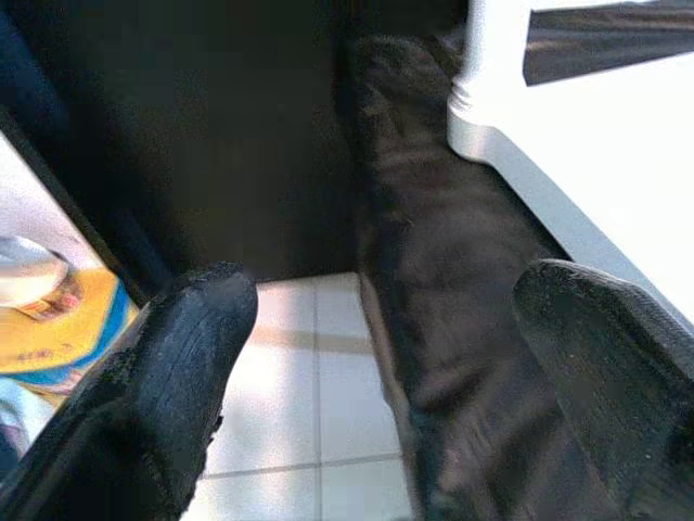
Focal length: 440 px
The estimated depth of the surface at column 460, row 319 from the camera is 25 centimeters.
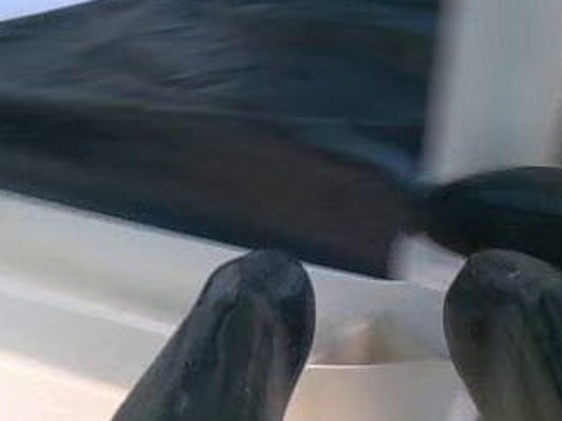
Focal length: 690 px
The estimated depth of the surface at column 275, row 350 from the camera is 8 centimeters.
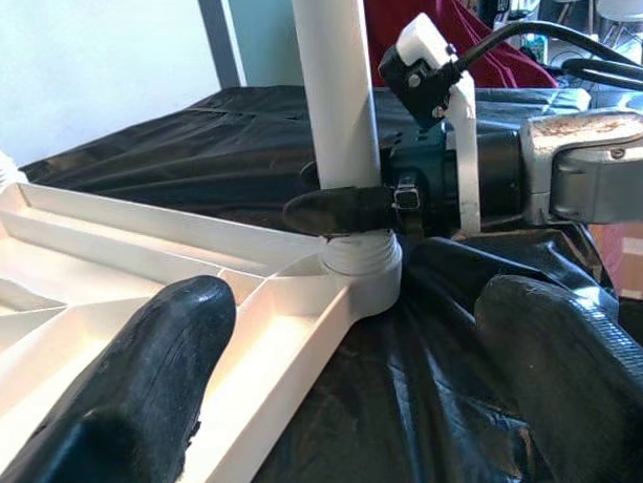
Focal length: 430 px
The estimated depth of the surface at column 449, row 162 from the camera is 22 centimeters.
